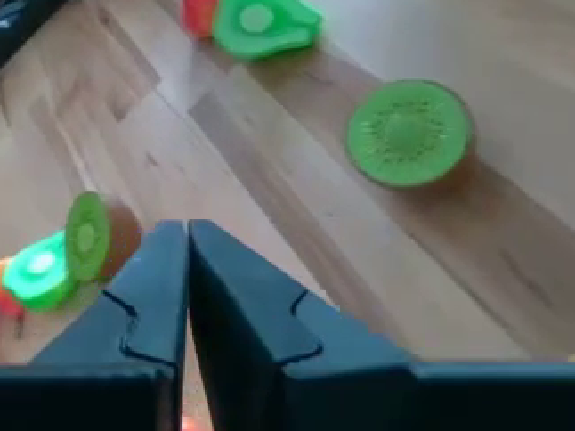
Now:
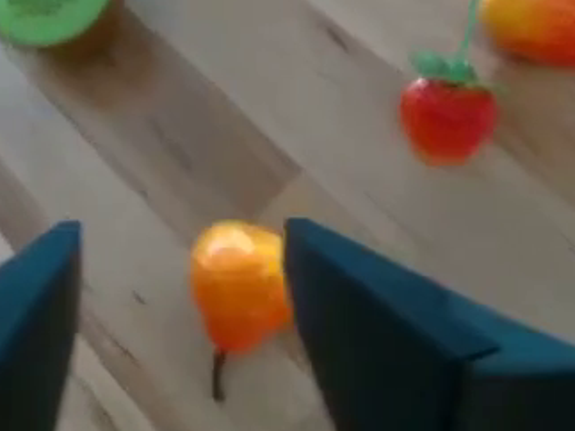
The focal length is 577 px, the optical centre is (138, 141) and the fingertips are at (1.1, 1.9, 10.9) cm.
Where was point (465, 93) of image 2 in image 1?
out of view
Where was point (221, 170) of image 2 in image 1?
out of view
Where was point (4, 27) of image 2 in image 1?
[372, 171]
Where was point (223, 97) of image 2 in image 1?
out of view
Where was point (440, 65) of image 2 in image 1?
out of view
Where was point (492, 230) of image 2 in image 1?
out of view
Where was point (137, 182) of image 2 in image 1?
[495, 311]
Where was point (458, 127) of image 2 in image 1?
out of view
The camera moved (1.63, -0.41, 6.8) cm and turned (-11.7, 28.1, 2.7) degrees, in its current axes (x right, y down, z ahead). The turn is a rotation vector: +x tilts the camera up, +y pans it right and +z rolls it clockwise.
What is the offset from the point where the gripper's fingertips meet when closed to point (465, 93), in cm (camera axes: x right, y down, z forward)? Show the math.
In image 1: out of view, so can't triangulate
Estimated depth ~ 16.1 cm
Right of the camera = (x - centre x) * depth / focal length = (465 - 138) * 16.1 / 577 = 9.1 cm
Down from the camera = (y - centre y) * depth / focal length = (93 - 141) * 16.1 / 577 = -1.3 cm
From the fingertips = (right, down, depth) - fingertips = (9.1, -1.3, 16.1) - (1.1, 1.9, 10.9) = (8.0, -3.2, 5.2) cm
Would the fingertips close on that exact spot? no
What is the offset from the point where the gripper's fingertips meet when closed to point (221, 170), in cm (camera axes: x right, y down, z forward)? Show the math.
In image 1: out of view, so can't triangulate
Estimated depth ~ 18.7 cm
Right of the camera = (x - centre x) * depth / focal length = (221 - 138) * 18.7 / 577 = 2.7 cm
Down from the camera = (y - centre y) * depth / focal length = (170 - 141) * 18.7 / 577 = 0.9 cm
From the fingertips = (right, down, depth) - fingertips = (2.7, 0.9, 18.7) - (1.1, 1.9, 10.9) = (1.6, -1.0, 7.8) cm
Would the fingertips close on that exact spot? no
